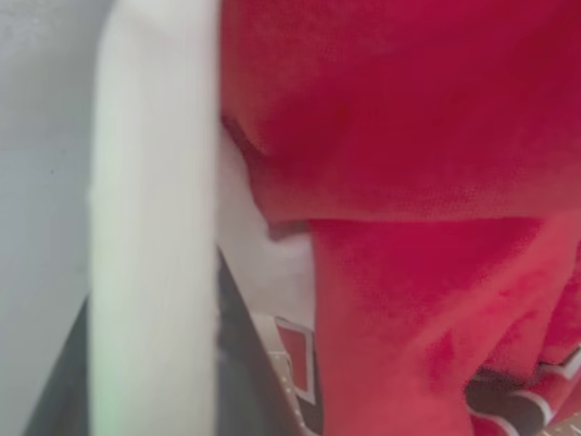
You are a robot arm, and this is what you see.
Is pixel column 59, row 241 less than 30 cm out from the lens? Write 1 for yes and 0 for no.
Answer: 1
Quick one: depth of pixel column 8, row 282 (centimeters)? Leave out the unit.
Answer: 21.0
distance from camera to pixel column 62, row 67 (centimeters)? Leave out the unit.
Answer: 18.4
From the camera's point of view, is pixel column 70, row 254 more than 41 cm away? Write 1 for yes and 0 for no.
Answer: 0
